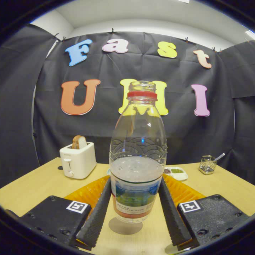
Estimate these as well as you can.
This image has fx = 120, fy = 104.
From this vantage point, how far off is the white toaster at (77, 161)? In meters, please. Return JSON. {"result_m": 0.440}
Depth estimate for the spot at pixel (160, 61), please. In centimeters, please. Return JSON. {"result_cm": 77.6}
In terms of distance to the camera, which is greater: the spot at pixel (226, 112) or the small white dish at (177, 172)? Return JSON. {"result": "spot at pixel (226, 112)"}
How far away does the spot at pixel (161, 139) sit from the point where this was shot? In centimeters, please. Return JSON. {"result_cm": 10.1}
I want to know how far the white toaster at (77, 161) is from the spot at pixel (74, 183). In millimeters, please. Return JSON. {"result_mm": 122}
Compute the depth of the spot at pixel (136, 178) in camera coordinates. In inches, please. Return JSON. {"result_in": 3.6}
